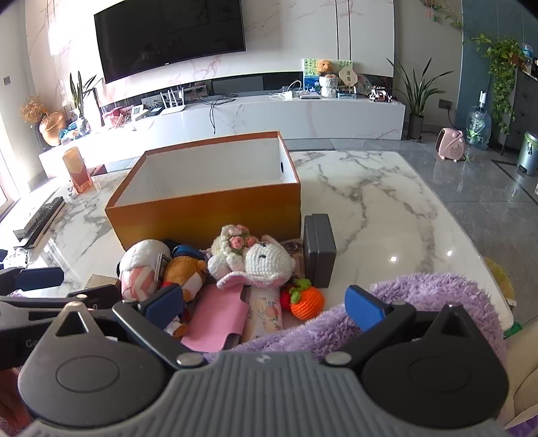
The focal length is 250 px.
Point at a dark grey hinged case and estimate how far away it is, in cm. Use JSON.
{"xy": [319, 249], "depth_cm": 30.0}
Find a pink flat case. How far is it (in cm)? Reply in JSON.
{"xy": [215, 319], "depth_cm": 28.7}
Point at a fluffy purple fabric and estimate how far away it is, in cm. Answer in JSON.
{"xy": [420, 295], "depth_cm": 16.1}
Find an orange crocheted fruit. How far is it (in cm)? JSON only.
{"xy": [307, 302], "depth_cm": 28.6}
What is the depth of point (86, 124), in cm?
173.9
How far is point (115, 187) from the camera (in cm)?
63.6
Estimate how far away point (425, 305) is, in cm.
14.9
